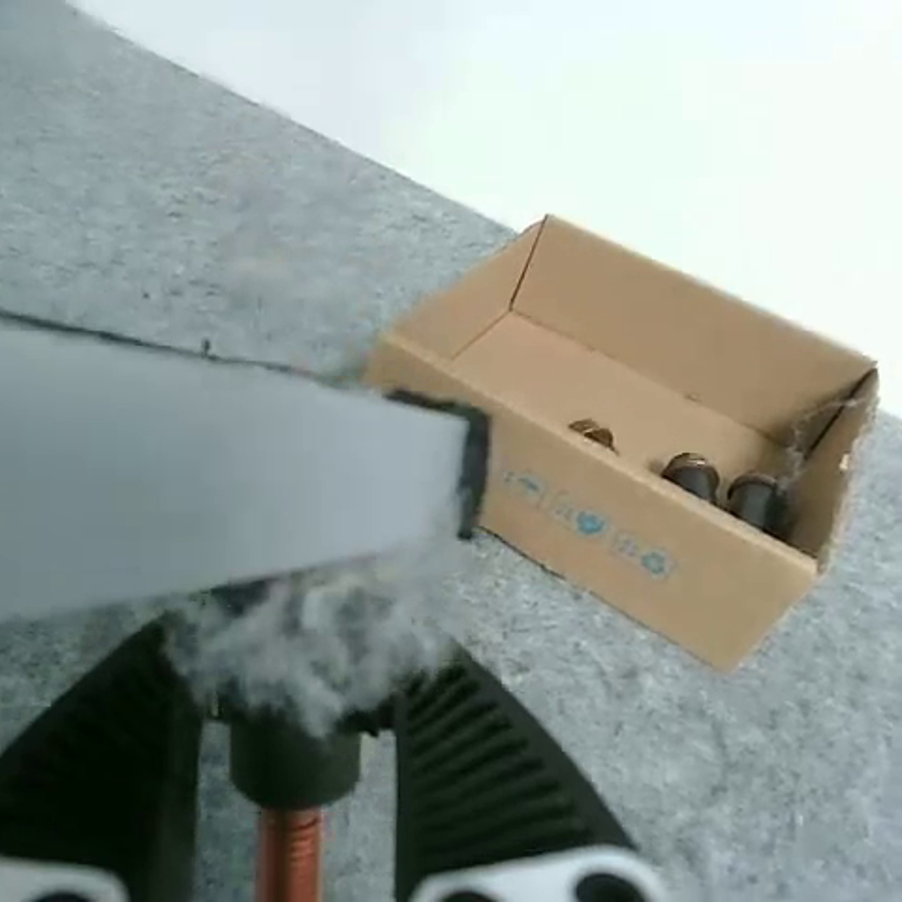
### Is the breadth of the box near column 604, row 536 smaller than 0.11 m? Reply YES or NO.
NO.

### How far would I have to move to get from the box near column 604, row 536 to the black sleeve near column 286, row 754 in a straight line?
About 18.1 cm.

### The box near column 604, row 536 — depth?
About 26.7 cm.

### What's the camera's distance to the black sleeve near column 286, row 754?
About 11.0 cm.

